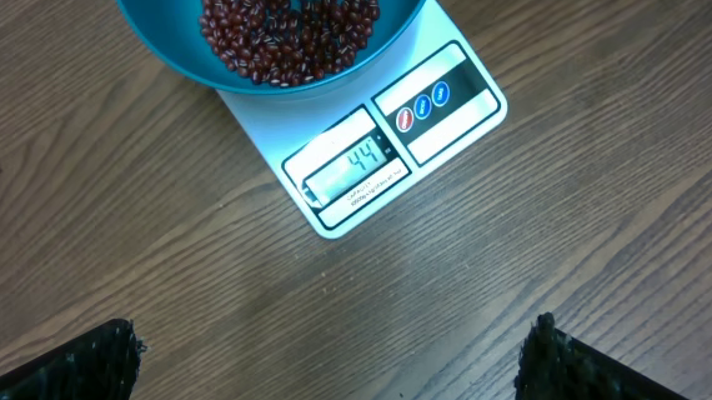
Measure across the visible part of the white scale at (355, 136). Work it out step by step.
True span ≈ 15.1 cm
Edges: (273, 169), (463, 37)
Span in pixels = √((463 - 273)² + (169 - 37)²) = 231 px
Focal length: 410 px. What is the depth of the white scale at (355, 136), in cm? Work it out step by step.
Distance from the camera = focal length · true span / span in pixels = 410 · 15.1 / 231 = 26.8 cm
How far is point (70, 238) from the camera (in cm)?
29.5
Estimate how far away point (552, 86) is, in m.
0.278
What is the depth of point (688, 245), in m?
0.267
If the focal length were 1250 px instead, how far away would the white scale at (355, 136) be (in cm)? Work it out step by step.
Distance from the camera = focal length · true span / span in pixels = 1250 · 15.1 / 231 = 81.7 cm
